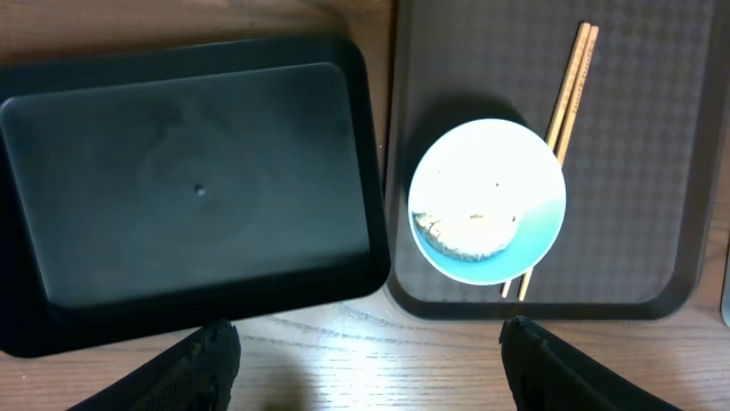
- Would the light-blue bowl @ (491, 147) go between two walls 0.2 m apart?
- Yes
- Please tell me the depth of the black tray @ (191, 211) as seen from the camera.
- Roughly 11.3 in from the viewpoint.
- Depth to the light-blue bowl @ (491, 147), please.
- Maybe 11.2 in.
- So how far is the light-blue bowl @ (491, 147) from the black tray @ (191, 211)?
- That's roughly 9.4 in.
